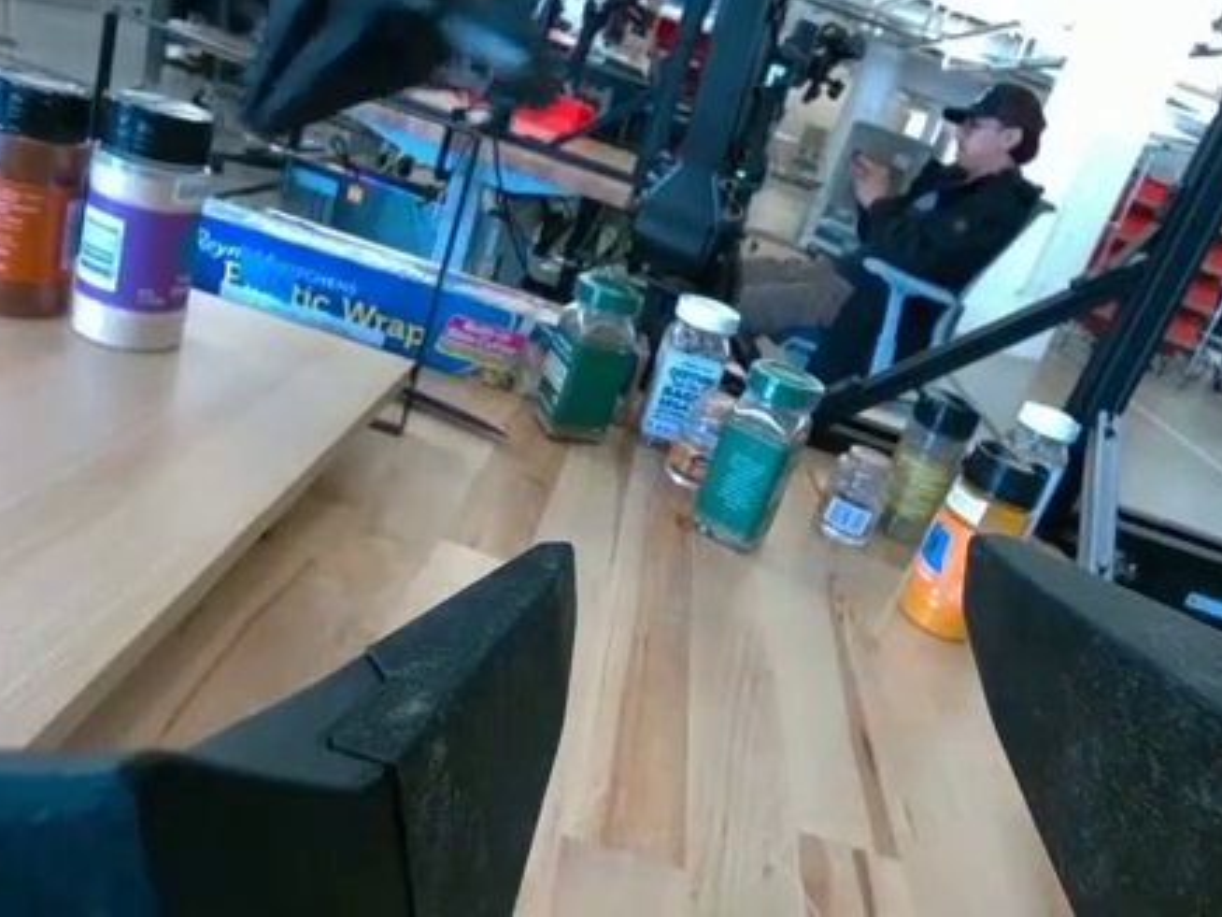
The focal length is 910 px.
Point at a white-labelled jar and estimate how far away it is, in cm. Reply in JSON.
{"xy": [133, 180], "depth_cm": 38.9}
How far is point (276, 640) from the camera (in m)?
0.35
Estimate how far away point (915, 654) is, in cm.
50.4
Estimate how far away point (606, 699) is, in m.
0.38
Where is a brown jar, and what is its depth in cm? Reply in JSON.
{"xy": [23, 155], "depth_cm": 38.5}
